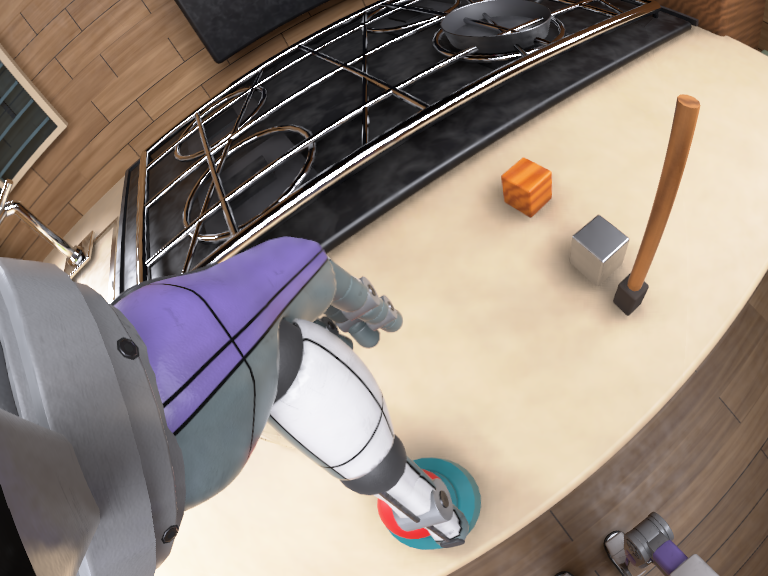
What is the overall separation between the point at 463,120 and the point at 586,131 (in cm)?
20.0

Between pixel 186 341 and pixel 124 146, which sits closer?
pixel 186 341

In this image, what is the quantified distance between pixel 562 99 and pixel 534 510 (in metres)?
0.607

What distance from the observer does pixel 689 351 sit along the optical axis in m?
0.314

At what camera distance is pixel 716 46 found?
53.4 centimetres

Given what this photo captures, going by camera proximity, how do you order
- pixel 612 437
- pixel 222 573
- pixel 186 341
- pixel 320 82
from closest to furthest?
pixel 186 341
pixel 612 437
pixel 222 573
pixel 320 82

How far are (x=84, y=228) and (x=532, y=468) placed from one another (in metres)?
1.390

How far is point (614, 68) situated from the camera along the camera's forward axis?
0.558m

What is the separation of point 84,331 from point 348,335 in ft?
1.405

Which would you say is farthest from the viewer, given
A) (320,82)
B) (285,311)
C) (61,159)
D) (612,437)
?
(61,159)

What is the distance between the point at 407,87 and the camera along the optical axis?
0.638m

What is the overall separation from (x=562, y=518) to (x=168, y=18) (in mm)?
2226

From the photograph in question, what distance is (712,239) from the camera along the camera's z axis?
14.12 inches

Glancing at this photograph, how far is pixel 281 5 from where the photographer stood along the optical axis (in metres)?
1.095

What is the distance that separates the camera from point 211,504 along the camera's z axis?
1.306 ft

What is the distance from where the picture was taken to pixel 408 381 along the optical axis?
410 millimetres

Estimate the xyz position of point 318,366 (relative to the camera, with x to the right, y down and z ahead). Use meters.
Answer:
(-0.015, 0.018, 0.088)

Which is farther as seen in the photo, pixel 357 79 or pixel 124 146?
pixel 124 146

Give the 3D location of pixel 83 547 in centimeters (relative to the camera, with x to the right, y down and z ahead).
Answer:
(-2.2, 1.9, 1.8)

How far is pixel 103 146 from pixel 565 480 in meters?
1.828

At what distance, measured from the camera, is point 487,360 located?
15.45 inches

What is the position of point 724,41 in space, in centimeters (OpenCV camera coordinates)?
(82.7, -59.9, 53.6)
